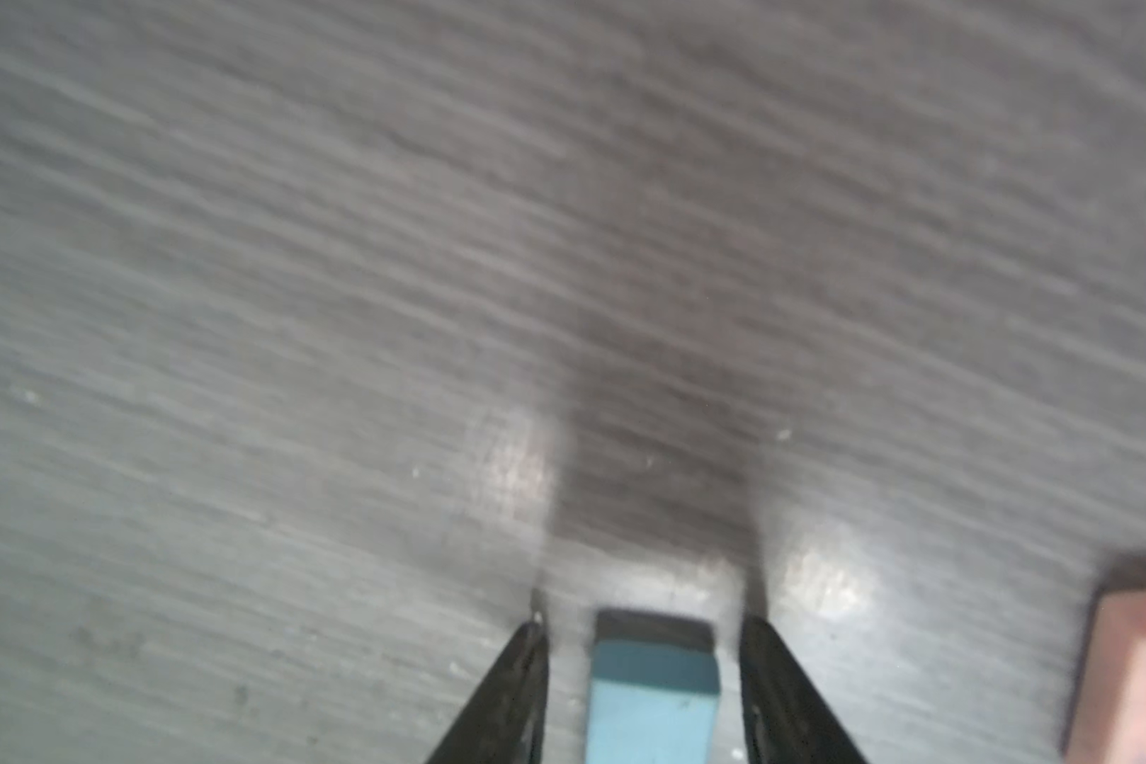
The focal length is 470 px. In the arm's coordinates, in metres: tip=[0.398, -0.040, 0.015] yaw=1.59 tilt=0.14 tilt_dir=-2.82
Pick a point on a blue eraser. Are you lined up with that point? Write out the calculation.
Blue eraser: at (653, 682)
Where the gripper would land: (635, 653)
Offset right in the picture: about 0.003 m
Offset up in the picture: about 0.000 m
Picture right, in the arm's axes = (cos(yaw), sin(yaw)) = (cos(1.59), sin(1.59)) = (-0.019, 1.000)
Picture up, in the arm's axes = (-sin(yaw), cos(yaw)) = (-1.000, -0.019)
Move = offset right * picture right + offset up * picture up = 0.003 * (-0.019, 1.000) + 0.000 * (-1.000, -0.019) = (0.000, 0.003) m
Goal = tip + move = (0.398, -0.040) + (0.000, 0.003) = (0.398, -0.037) m
Length of the move = sqrt(0.000^2 + 0.003^2) = 0.003 m
Lined up (within 0.02 m)? 0.003 < 0.02, so yes
